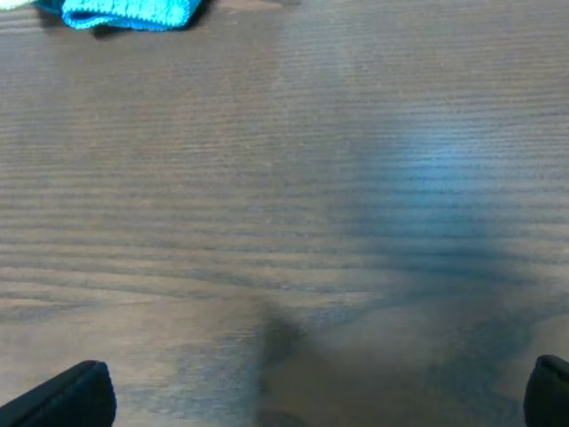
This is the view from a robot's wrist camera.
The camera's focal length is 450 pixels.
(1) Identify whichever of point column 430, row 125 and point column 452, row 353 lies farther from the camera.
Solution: As for point column 430, row 125 and point column 452, row 353, the farther away is point column 430, row 125.
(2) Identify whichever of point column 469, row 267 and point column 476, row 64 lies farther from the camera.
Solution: As for point column 469, row 267 and point column 476, row 64, the farther away is point column 476, row 64.
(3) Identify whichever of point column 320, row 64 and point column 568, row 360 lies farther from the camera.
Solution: As for point column 320, row 64 and point column 568, row 360, the farther away is point column 320, row 64.
